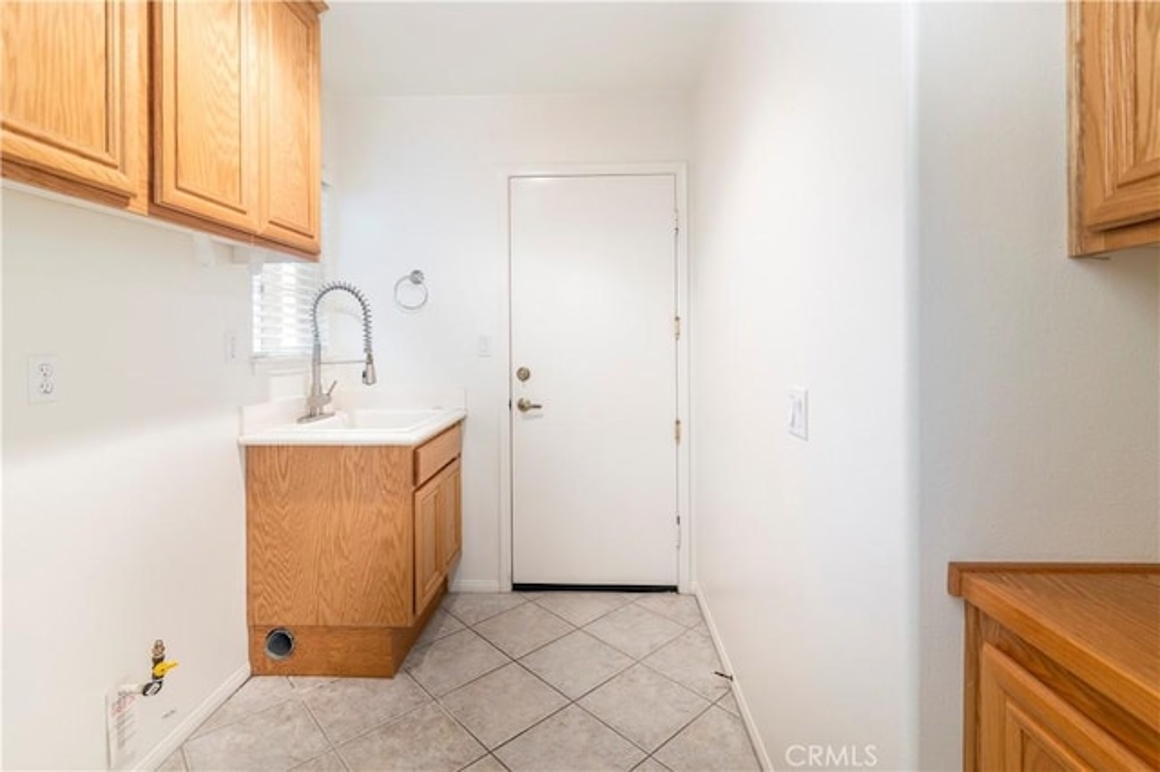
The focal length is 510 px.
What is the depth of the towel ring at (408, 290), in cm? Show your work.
Edges: (413, 269), (412, 311)
True span: about 21.5 cm
Span in pixels = sqrt((413 - 412)^2 + (311 - 269)^2) = 42 px
Depth = focal length * true span / span in pixels = 510 * 21.5 / 42 = 261.1 cm
